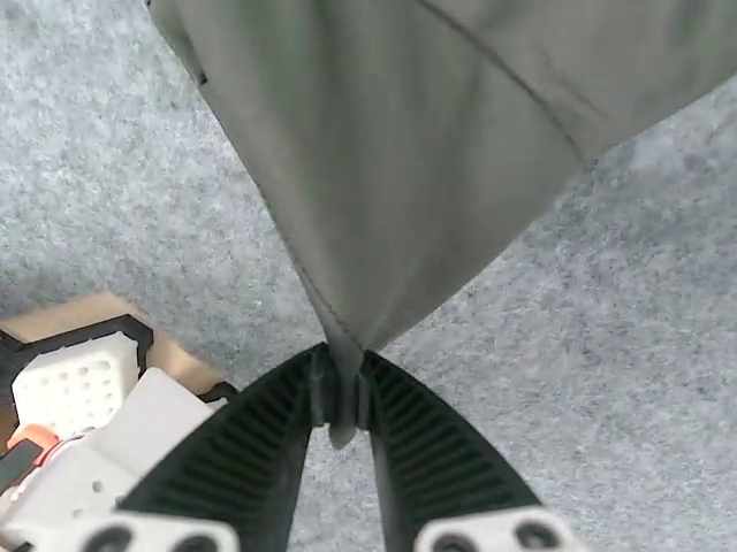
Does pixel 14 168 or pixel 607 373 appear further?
pixel 607 373

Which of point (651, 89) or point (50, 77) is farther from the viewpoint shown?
point (50, 77)

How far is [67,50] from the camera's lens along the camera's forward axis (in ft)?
0.586

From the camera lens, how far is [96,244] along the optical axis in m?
0.214

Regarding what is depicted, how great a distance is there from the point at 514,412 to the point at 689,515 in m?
0.116

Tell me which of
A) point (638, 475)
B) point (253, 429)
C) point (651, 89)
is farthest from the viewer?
point (638, 475)

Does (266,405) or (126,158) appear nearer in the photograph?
(266,405)

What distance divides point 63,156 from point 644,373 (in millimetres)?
251

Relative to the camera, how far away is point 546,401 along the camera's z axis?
0.774 ft

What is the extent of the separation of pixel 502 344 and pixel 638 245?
66 mm

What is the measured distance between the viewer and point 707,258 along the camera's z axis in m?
0.196

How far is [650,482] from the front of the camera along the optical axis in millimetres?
256

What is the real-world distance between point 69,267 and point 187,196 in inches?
2.60

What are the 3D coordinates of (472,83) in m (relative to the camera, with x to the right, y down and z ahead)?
(0.029, -0.061, 0.163)

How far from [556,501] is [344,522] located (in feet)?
0.366

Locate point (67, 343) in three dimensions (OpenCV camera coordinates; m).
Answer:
(-0.132, 0.028, 0.219)

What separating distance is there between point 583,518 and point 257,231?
222mm

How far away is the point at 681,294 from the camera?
0.672 ft

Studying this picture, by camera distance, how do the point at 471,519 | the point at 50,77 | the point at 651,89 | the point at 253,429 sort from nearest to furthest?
the point at 471,519 → the point at 253,429 → the point at 651,89 → the point at 50,77

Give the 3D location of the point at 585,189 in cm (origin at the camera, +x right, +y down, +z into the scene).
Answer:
(7.3, -3.1, 18.6)

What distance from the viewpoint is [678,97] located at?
16.1 centimetres

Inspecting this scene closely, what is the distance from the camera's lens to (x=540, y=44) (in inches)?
6.14

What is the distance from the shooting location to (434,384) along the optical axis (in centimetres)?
23.4
